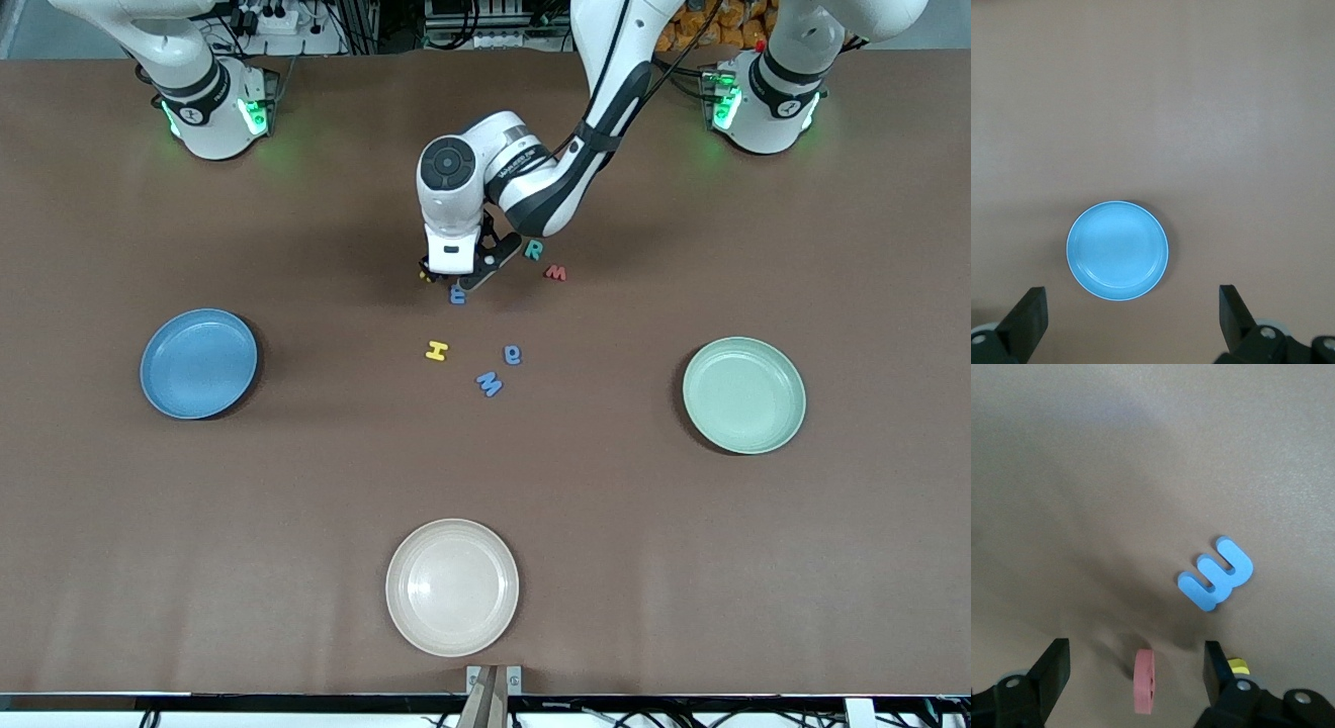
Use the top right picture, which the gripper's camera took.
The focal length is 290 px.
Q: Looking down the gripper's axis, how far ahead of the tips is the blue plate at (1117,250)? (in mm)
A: approximately 409 mm
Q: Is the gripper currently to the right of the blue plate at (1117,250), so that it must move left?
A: yes
